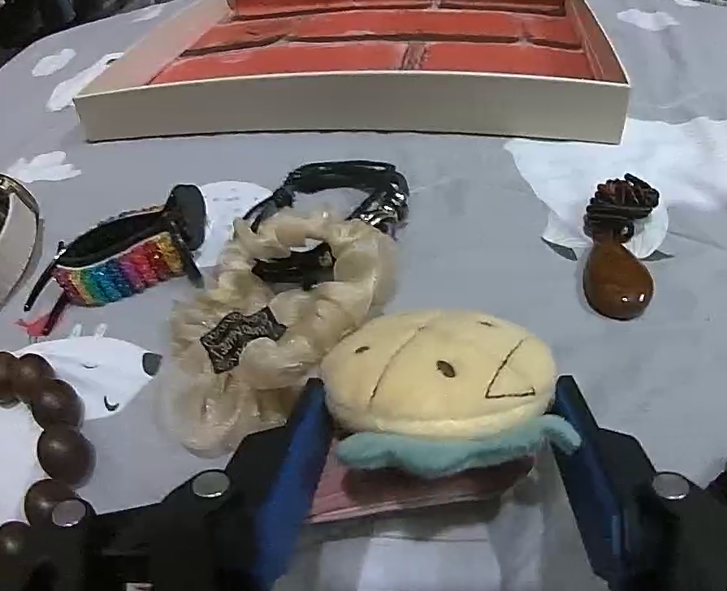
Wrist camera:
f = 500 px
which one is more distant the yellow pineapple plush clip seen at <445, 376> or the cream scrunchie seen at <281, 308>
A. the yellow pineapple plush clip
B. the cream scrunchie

B. the cream scrunchie

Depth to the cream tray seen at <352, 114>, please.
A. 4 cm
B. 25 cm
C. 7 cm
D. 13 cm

B. 25 cm

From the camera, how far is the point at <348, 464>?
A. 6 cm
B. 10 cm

B. 10 cm

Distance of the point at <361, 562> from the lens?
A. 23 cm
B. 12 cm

B. 12 cm

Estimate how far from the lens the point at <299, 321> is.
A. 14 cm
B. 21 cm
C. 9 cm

A. 14 cm

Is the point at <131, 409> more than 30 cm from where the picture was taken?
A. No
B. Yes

A. No

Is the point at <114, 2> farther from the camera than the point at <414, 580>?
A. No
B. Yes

B. Yes

